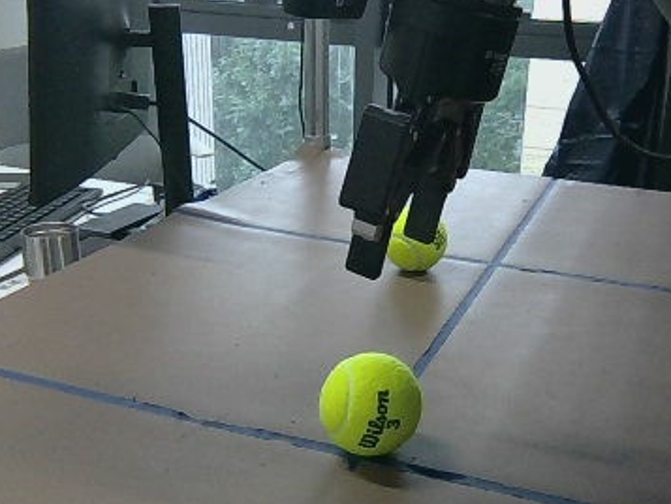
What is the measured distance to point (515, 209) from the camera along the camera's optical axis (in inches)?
44.65

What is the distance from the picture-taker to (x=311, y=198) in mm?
1165

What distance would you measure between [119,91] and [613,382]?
788 millimetres

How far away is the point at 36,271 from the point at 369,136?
23.13 inches

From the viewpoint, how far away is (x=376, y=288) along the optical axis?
2.849 ft

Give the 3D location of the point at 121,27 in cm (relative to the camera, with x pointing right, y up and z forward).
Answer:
(-28.2, 29.7, 118.3)

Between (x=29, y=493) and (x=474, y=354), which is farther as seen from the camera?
(x=474, y=354)

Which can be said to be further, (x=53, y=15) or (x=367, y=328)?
(x=53, y=15)

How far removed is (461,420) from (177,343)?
259 mm

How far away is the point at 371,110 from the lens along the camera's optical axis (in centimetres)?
48.2

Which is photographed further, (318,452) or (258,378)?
(258,378)

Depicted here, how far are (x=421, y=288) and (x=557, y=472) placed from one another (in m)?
0.327

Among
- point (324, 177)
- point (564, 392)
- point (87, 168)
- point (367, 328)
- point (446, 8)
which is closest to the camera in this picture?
point (446, 8)

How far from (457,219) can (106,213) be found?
0.544 meters

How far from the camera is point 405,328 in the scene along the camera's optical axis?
0.782 meters

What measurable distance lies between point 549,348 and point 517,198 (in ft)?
1.541

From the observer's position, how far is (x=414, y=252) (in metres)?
0.886

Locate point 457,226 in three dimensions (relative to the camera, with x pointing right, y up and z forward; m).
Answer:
(0.149, 0.031, 1.061)

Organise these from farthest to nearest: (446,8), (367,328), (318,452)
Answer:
(367,328)
(318,452)
(446,8)

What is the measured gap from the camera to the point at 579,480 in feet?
1.833

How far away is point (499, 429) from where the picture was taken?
618mm

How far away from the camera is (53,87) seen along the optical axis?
38.87 inches

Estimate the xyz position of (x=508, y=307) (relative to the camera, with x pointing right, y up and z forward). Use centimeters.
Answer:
(16.6, -5.3, 82.9)
